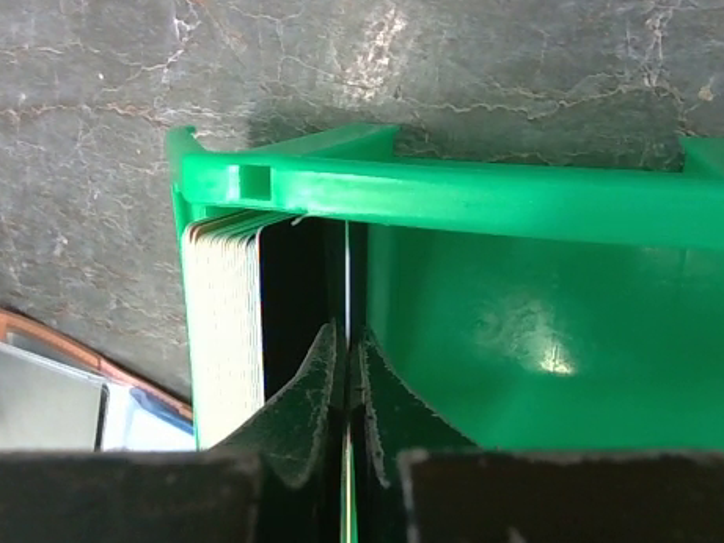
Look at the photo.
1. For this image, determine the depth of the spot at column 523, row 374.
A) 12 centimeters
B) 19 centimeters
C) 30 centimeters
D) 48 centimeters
B)
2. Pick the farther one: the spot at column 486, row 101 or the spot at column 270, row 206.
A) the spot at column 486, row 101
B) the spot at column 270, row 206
A)
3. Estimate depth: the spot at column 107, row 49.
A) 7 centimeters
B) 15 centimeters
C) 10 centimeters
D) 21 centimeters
D)
